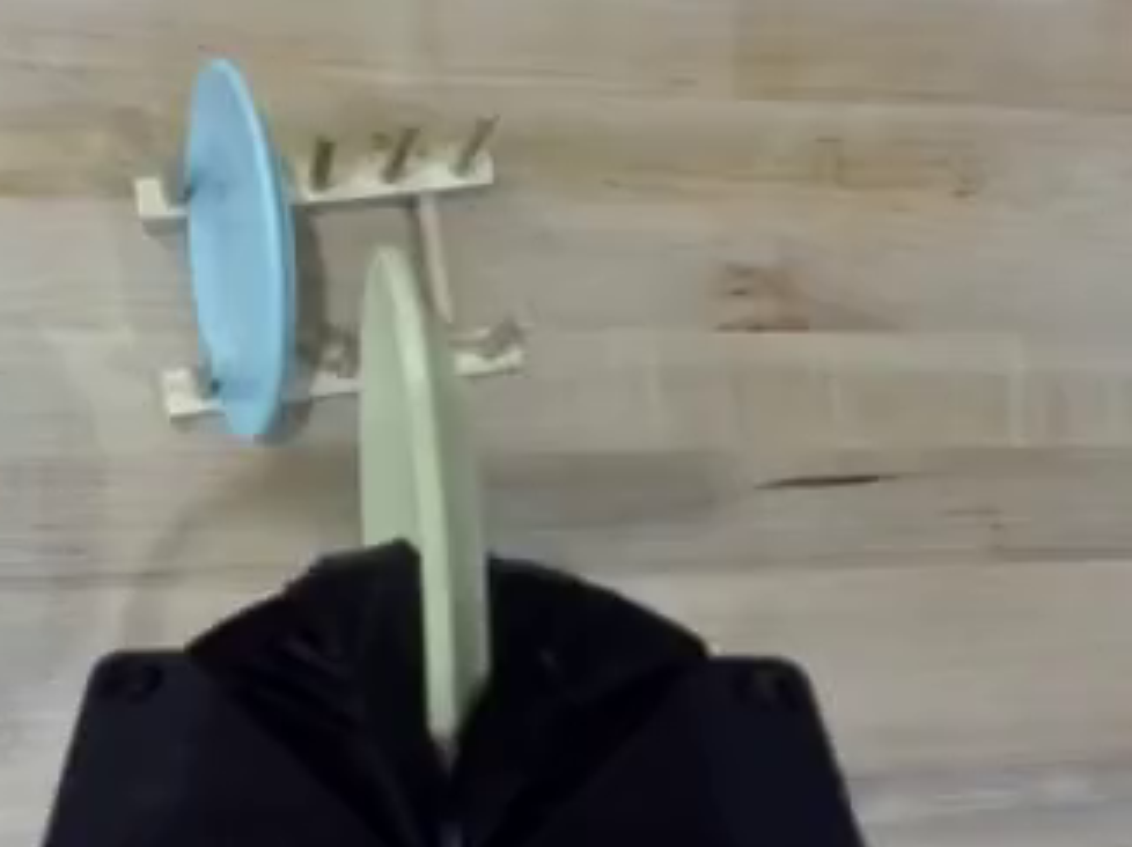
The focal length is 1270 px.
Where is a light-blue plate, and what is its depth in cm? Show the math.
Location: (237, 196)
Edges: (233, 66), (249, 438)
Apparent size = √((249 - 233)² + (438 - 66)²) = 372 px
True size ≈ 10.7 cm
Distance = focal length · true size / apparent size = 1270 · 10.7 / 372 = 36.5 cm
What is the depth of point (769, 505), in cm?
48.2
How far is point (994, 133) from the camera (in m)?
0.51
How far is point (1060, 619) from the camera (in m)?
0.50
